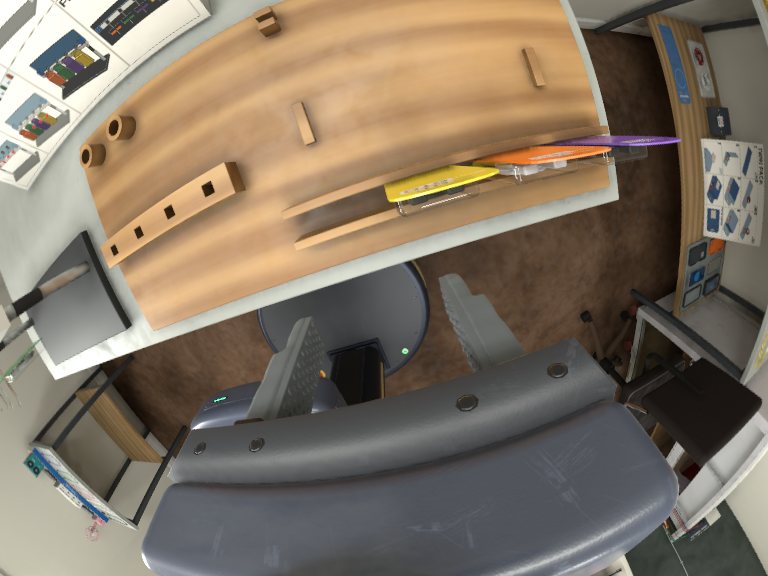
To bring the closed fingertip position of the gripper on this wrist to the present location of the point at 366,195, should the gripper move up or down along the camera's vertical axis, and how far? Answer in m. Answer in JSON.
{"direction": "up", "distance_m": 0.095}

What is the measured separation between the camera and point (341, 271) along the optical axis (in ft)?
0.975

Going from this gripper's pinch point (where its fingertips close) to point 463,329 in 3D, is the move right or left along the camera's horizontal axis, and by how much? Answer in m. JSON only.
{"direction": "right", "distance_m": 0.031}

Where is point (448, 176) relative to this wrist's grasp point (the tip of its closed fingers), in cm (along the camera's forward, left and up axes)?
(0.9, -4.0, 7.8)

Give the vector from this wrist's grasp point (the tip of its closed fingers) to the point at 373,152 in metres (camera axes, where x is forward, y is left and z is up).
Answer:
(0.090, 0.007, 0.131)

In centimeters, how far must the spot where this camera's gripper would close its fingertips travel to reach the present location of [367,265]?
14.5

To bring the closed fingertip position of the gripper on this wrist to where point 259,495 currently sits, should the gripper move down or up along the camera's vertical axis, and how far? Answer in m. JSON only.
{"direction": "down", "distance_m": 0.029}

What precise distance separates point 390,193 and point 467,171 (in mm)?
47

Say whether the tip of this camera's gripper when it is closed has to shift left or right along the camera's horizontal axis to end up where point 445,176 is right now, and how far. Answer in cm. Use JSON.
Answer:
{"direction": "right", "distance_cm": 3.9}

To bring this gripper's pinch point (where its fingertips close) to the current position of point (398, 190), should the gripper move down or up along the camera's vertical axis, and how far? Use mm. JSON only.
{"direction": "up", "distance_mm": 70}

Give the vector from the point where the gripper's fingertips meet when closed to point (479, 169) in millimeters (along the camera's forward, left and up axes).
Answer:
(2, -57, 80)

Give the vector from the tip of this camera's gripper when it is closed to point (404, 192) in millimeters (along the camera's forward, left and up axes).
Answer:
(-2, -13, 63)

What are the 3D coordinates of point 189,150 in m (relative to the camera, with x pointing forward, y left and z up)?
(0.234, 0.191, 0.135)

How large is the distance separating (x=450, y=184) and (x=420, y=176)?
0.307 feet

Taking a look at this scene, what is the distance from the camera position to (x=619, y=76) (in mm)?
815

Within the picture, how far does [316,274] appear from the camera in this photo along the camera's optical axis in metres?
0.298

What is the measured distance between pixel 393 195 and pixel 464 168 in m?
0.064

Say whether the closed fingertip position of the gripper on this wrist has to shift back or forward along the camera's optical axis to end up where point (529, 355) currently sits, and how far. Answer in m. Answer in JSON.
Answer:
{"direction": "back", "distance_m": 0.093}

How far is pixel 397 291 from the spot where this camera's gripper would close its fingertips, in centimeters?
77.1

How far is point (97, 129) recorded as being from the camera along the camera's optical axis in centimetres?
20.8
